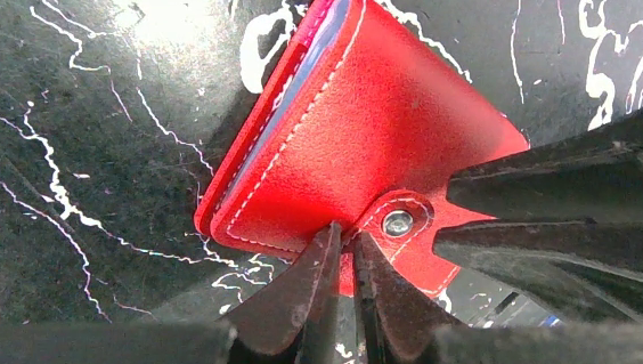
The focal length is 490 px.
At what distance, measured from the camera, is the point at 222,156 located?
133 mm

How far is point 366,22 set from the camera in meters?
0.118

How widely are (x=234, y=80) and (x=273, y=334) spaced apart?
72 millimetres

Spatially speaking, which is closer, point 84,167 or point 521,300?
point 84,167

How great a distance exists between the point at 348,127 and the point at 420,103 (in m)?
0.024

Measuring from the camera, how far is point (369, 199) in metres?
0.146

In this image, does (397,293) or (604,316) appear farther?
(604,316)

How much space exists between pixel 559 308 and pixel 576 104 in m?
0.133

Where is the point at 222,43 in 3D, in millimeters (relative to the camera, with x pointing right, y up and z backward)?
(-23, 33, -118)

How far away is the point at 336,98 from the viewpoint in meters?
0.123

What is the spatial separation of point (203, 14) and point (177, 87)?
1.8cm

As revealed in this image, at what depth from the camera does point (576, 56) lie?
206 mm

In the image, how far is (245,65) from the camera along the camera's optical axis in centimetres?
12.4

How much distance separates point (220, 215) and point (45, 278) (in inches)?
1.71

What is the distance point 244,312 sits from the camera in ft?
0.279

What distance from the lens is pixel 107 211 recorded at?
0.401ft

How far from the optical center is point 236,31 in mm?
118

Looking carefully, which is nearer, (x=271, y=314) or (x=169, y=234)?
(x=271, y=314)

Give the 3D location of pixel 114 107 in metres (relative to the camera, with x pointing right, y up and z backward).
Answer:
(-0.046, 0.016, -0.111)

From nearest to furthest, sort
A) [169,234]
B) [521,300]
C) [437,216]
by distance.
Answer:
[169,234] → [437,216] → [521,300]

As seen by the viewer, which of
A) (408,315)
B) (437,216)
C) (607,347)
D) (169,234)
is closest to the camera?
(607,347)

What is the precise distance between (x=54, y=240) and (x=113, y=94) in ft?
0.123

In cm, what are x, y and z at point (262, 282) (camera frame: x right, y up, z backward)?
(-1.9, -3.3, -16.3)
